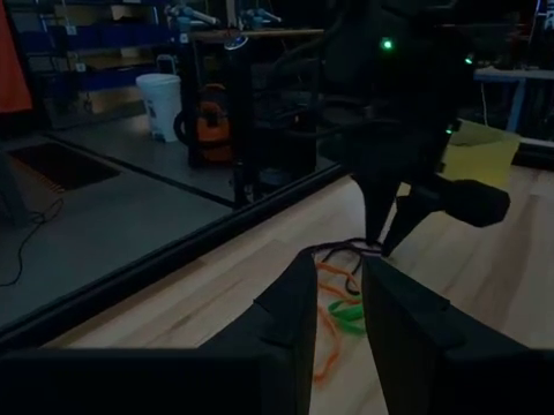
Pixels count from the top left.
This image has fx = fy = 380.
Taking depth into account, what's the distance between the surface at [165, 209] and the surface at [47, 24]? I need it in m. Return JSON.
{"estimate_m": 2.76}
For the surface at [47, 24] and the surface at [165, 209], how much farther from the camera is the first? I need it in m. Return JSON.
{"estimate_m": 1.42}
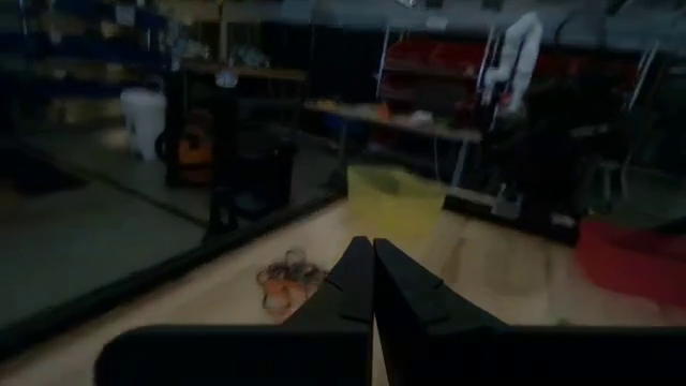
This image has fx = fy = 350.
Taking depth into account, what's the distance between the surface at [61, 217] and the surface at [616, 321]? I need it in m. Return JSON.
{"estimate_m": 2.77}
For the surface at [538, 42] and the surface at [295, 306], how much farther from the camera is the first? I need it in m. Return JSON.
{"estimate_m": 1.72}
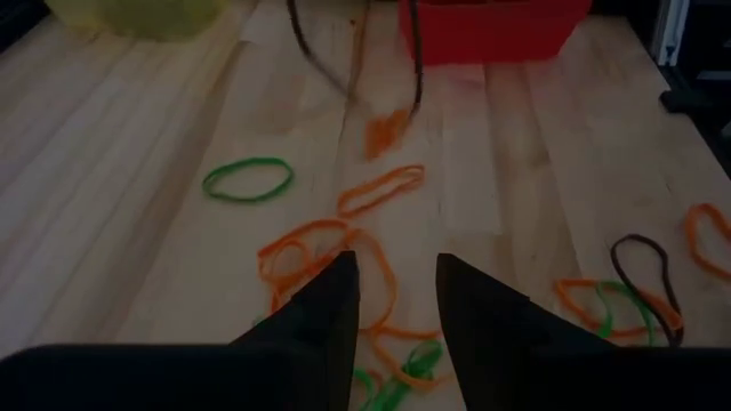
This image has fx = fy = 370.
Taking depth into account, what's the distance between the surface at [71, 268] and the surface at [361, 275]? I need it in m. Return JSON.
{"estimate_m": 0.20}
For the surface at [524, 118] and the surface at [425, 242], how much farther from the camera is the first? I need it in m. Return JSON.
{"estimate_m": 0.08}
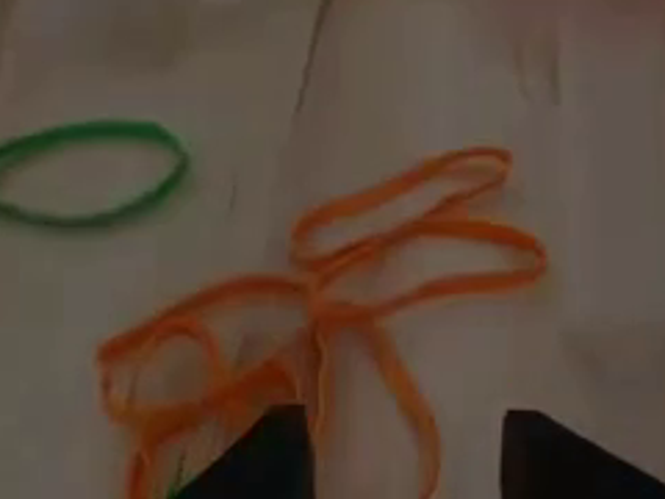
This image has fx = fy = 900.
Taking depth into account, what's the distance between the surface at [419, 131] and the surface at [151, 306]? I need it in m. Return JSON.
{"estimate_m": 0.11}
